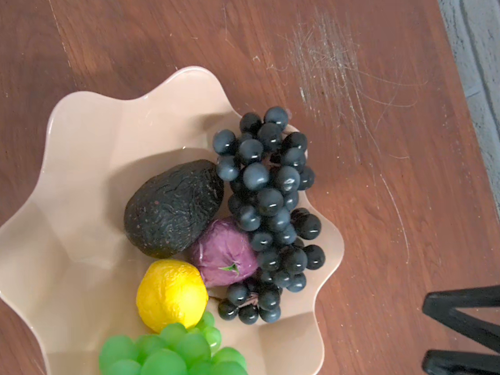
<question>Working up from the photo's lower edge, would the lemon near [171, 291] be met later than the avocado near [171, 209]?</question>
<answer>No</answer>
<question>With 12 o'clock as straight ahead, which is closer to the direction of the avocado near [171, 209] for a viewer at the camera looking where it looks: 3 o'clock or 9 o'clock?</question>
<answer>9 o'clock</answer>
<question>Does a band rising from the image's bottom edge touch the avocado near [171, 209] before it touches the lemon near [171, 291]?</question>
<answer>No</answer>
